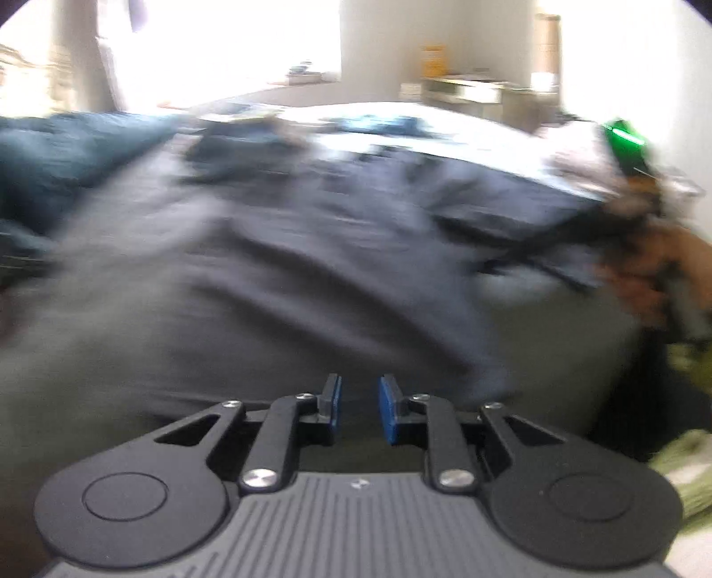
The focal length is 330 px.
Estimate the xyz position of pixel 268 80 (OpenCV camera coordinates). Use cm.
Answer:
(-71.0, -177.1, 210.8)

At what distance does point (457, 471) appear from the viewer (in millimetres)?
61

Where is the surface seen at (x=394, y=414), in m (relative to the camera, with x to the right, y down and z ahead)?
(0.011, 0.034, 0.099)

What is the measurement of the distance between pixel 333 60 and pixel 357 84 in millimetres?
257

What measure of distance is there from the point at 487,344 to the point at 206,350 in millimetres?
236

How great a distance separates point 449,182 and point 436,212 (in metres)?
0.120

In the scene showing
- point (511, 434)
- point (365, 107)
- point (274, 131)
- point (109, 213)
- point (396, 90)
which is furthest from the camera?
point (396, 90)

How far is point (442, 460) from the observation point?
0.065 metres

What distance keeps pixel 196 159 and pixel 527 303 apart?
2.527ft

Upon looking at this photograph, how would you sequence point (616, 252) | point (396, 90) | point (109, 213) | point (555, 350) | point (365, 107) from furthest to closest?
point (396, 90) > point (365, 107) > point (109, 213) > point (555, 350) > point (616, 252)

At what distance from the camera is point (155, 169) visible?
76.5 centimetres

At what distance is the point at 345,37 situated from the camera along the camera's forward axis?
176.6cm

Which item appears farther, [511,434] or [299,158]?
[299,158]

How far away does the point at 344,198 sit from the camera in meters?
0.470

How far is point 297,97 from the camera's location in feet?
6.482

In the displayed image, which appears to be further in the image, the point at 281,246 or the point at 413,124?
the point at 413,124

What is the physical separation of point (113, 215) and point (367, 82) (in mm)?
2135

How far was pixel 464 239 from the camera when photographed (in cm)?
35.1

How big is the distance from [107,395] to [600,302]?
49.8 centimetres

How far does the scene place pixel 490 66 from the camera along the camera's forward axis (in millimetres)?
1846

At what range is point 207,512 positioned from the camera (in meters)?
0.046

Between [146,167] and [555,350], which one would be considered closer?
[555,350]

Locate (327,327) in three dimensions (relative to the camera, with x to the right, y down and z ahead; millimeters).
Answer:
(-26, 19, 277)
